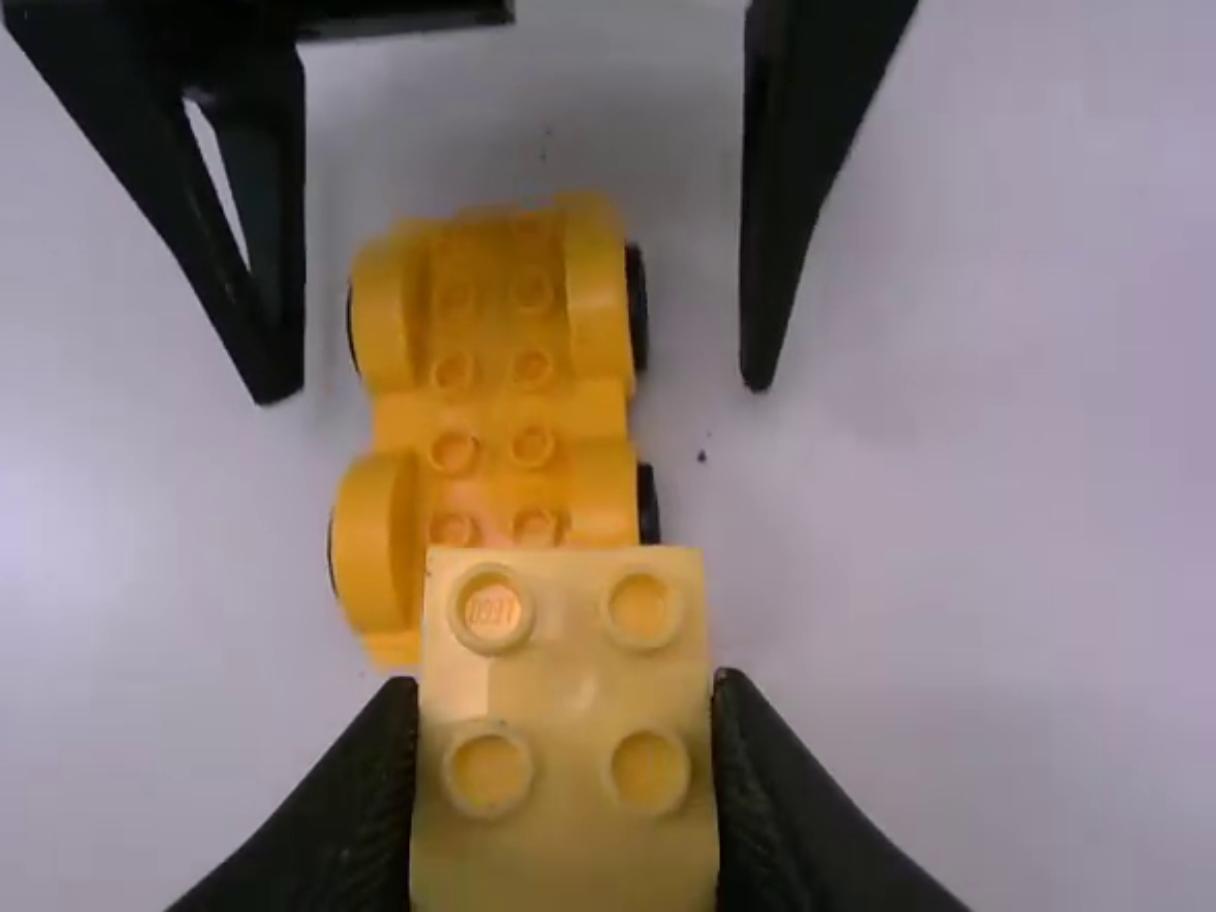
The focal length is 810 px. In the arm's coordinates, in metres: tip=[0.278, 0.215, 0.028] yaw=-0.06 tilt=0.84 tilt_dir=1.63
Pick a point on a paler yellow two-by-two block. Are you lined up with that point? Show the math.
Paler yellow two-by-two block: at (565, 737)
Where the gripper would land if it went straight down: (562, 722)
Offset right in the picture ≈ 0.002 m
Offset up in the picture ≈ -0.002 m
Picture right, in the arm's axes = (cos(yaw), sin(yaw)) = (cos(-0.06), sin(-0.06)) = (0.998, -0.060)
Picture up, in the arm's axes = (-sin(yaw), cos(yaw)) = (0.060, 0.998)
Move = offset right × picture right + offset up × picture up = 0.002 × (0.998, -0.060) + (-0.002) × (0.060, 0.998) = (0.002, -0.002) m
Goal = tip + move = (0.278, 0.215) + (0.002, -0.002) = (0.280, 0.213) m
Length of the move = √(0.002² + (-0.002)²) = 0.003 m
Lined up (within 0.02 m)? 0.003 < 0.02, so yes
